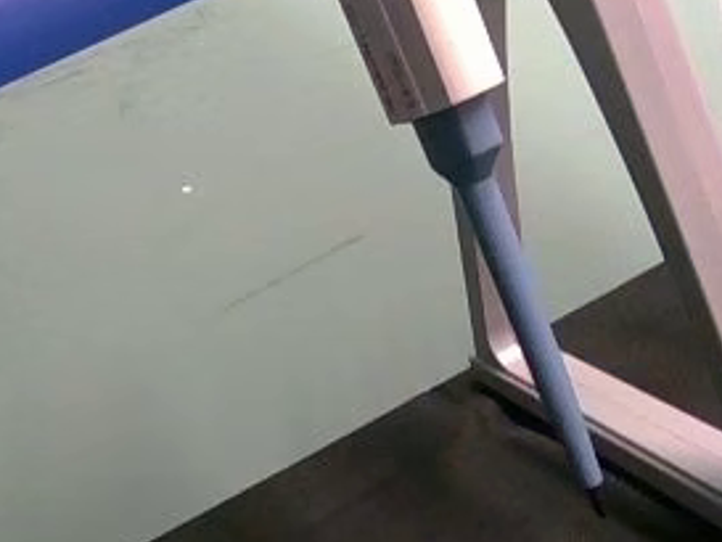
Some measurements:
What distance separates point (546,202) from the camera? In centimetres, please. 84.2
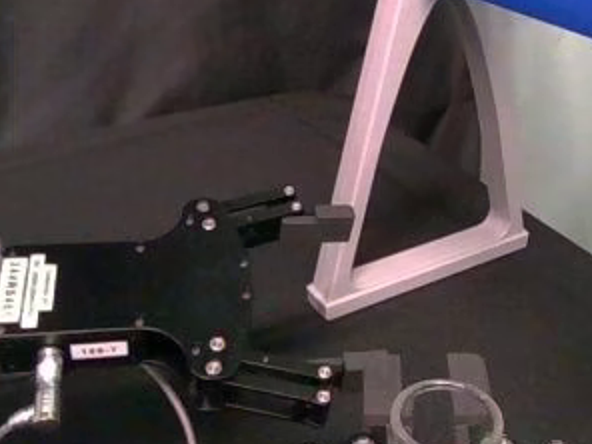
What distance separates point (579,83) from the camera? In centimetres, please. 91.6
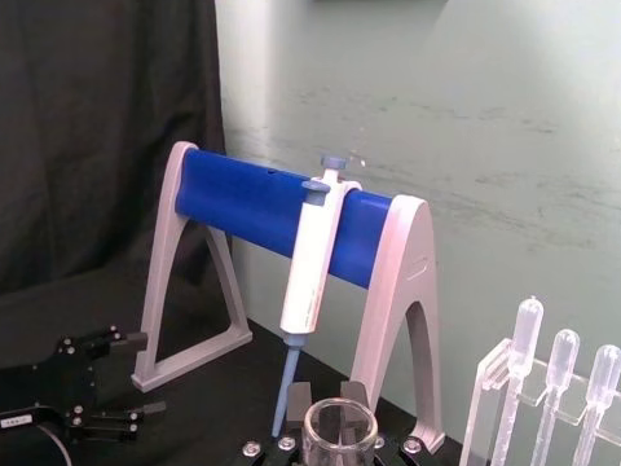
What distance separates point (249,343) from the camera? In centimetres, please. 68.4
